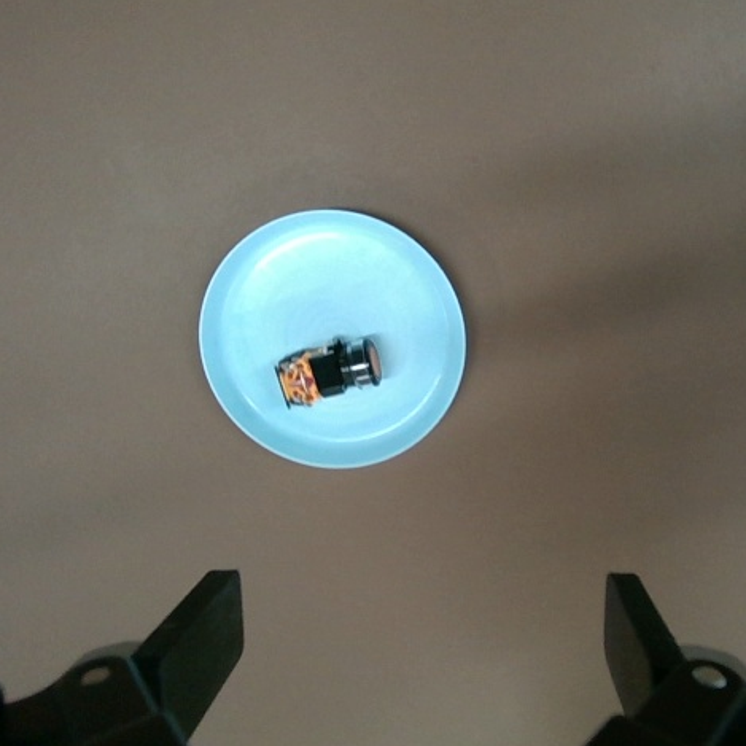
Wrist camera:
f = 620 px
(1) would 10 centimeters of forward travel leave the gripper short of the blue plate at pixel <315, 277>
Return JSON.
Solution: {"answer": true}
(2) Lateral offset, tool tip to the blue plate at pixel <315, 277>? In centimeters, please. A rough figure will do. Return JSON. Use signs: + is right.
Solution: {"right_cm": -9}
